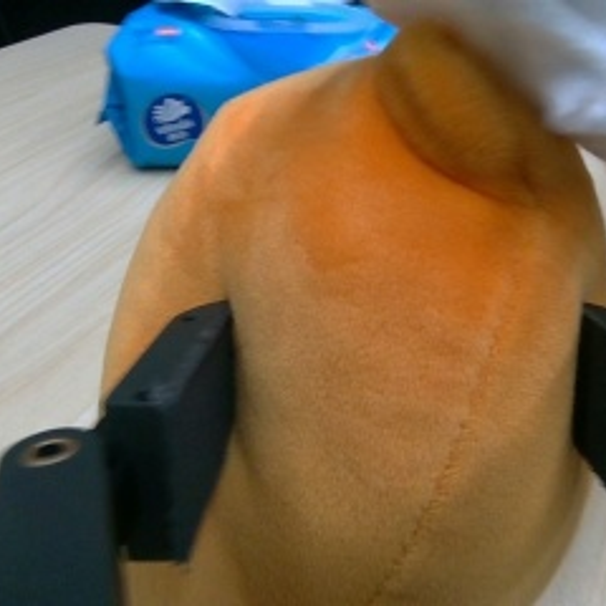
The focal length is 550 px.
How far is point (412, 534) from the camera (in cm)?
7.9
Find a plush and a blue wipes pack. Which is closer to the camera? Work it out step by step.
Plush: pixel (380, 208), depth ≈ 8.3 cm
Blue wipes pack: pixel (193, 54), depth ≈ 28.8 cm
Compare the depths: 8.3 < 28.8
Answer: plush
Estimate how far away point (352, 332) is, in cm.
8.2
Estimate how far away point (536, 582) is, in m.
0.093
